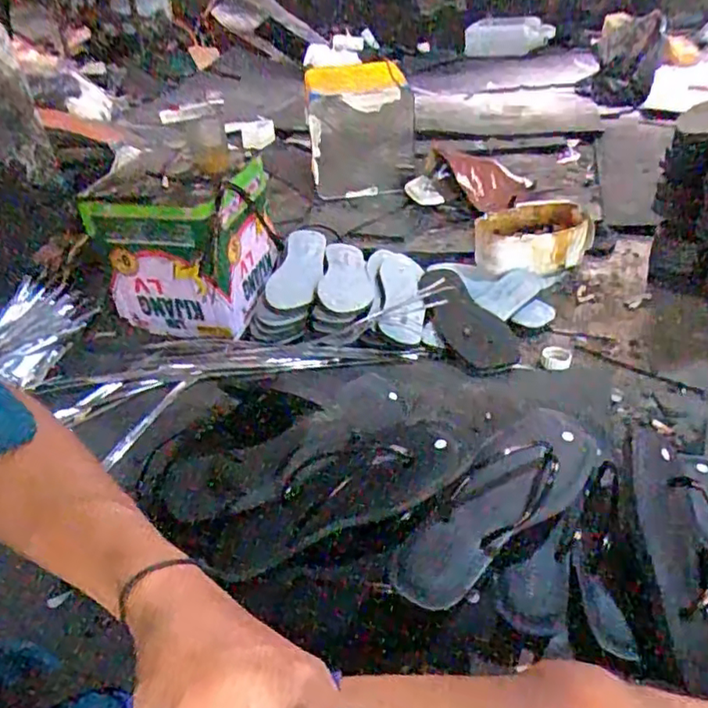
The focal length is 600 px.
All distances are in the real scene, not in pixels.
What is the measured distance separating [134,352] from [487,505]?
59.3 centimetres

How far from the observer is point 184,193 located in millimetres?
877

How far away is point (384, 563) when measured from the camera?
1.836 ft

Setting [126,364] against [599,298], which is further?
[599,298]

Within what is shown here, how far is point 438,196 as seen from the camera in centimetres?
129.4

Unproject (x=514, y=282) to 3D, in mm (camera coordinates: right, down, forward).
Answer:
(271, -121, 1019)

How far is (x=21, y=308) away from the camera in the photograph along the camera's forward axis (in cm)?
93.1

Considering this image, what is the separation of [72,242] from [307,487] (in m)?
0.611

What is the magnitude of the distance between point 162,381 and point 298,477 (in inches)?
13.80

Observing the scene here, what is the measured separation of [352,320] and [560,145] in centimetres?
97.6

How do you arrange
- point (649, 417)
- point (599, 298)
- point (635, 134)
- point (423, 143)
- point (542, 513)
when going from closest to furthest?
point (542, 513) → point (649, 417) → point (599, 298) → point (423, 143) → point (635, 134)

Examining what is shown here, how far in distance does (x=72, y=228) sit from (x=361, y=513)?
680mm

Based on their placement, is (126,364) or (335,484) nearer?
(335,484)

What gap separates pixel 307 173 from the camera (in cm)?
133.8

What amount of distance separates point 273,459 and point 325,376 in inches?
11.14

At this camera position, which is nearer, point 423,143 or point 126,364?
point 126,364

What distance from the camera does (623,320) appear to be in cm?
100.0

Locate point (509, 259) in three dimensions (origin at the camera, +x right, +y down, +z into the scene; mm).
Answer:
(274, -167, 1060)

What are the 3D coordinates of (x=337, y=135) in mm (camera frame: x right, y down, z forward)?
(-35, -473, 1306)

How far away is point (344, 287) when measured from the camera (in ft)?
3.422

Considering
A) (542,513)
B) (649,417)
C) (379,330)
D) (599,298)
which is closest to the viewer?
(542,513)

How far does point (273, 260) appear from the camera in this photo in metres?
1.046

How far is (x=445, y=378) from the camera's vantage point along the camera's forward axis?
2.989 ft
